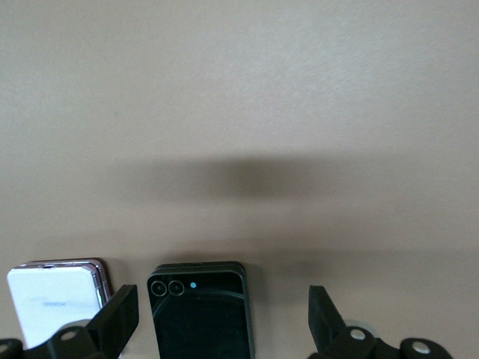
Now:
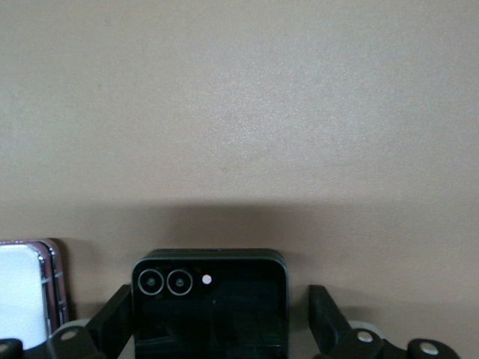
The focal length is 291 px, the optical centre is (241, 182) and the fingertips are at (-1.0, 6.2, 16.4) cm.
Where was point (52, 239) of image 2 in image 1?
[97, 259]
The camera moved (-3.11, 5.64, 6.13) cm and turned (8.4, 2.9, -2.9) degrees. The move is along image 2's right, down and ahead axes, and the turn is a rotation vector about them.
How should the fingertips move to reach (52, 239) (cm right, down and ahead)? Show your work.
Same point in image 1: (97, 259)
Lens distortion: small
Without the rotation = (97, 259) rotated by (-8.4, -2.9, 2.9) degrees = (65, 301)
Parallax in y = 301 - 239 = 62 px
Pixels from centre = 301 - 182 = 119 px
Depth = (focal length * move down - pixels from centre * move ahead) / parallax = (291 * 5.64 - 119 * 6.13) / 62 = (1641.24 - 729.47) / 62 = 911.77 / 62 = 14.7 cm
Right of the camera ≈ -9.7 cm
Down from the camera ≈ 2.9 cm
Offset = (right, down, depth) - fingertips = (-9.7, 2.9, 14.7) - (-1.0, 6.2, 16.4) = (-8.7, -3.3, -1.7) cm
Is that point where the fingertips would close? no
